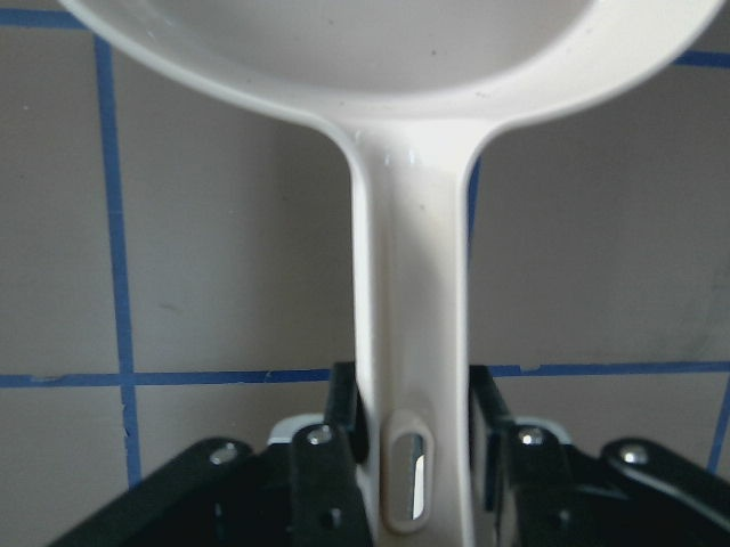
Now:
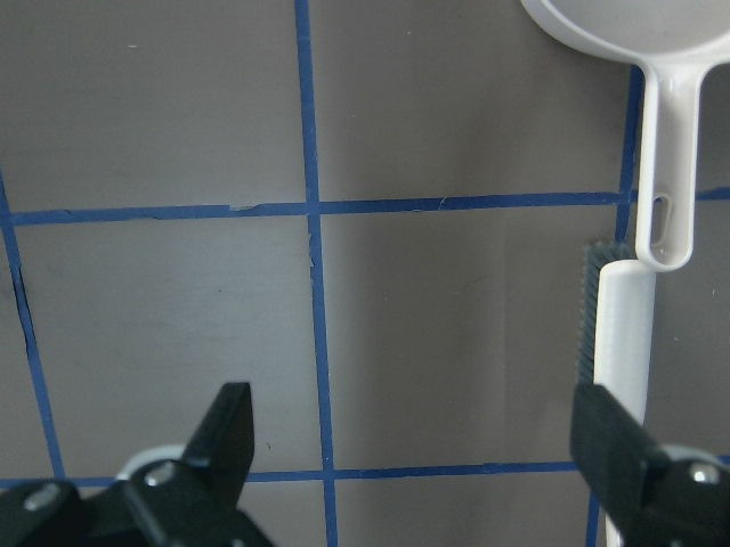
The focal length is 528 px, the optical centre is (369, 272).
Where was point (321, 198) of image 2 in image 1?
[136, 370]
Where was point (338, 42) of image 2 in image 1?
[154, 216]
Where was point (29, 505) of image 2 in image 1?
on the gripper
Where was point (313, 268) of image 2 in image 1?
[127, 439]
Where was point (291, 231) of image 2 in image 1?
[102, 402]
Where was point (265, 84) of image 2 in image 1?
[72, 254]
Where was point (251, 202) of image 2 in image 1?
[56, 373]
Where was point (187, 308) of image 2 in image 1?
out of view
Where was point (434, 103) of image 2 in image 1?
[259, 278]
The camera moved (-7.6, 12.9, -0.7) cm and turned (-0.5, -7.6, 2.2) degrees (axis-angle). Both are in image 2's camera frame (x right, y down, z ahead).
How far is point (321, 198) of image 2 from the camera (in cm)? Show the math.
Match in image 1: (136, 370)
Lens distortion: small
Corrected for the turn = (136, 370) rotated by (0.5, 7.6, -2.2) degrees = (219, 368)
Parallax in y = 368 - 198 = 170 px
Pixels from centre = 368 - 272 = 96 px
Depth = (focal length * move down - pixels from centre * move ahead) / parallax = (528 * 12.9 - 96 * (-0.7)) / 170 = (6811.2 - (-67.2)) / 170 = 6878.4 / 170 = 40.5 cm
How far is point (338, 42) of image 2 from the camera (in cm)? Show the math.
Match in image 1: (154, 216)
Lens distortion: small
Corrected for the turn = (154, 216) rotated by (0.5, 7.6, -2.2) degrees = (230, 221)
Parallax in y = 221 - 42 = 179 px
Pixels from centre = 221 - 272 = -51 px
Depth = (focal length * move down - pixels from centre * move ahead) / parallax = (528 * 12.9 - (-51) * (-0.7)) / 179 = (6811.2 - 35.7) / 179 = 6775.5 / 179 = 37.9 cm
